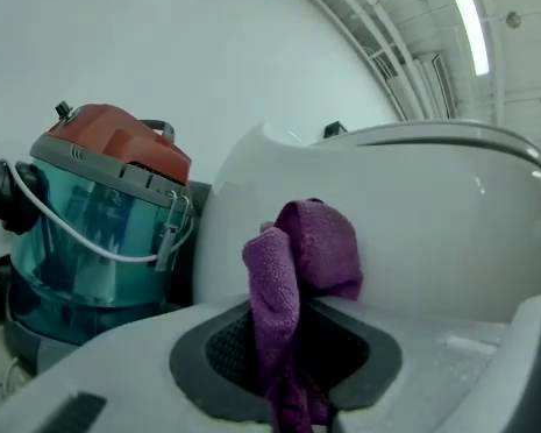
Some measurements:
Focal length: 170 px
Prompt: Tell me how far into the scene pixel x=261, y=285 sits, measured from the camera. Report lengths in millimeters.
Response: Looks like 82mm.

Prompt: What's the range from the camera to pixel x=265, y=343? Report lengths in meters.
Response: Looks like 0.079m.

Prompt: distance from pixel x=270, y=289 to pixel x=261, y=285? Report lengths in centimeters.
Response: Looks like 0.5cm.

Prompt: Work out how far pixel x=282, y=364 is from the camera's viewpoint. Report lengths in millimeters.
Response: Somewhere near 81mm.

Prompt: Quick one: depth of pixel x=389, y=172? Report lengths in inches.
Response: Approximately 4.7in.

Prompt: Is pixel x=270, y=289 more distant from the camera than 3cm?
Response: yes

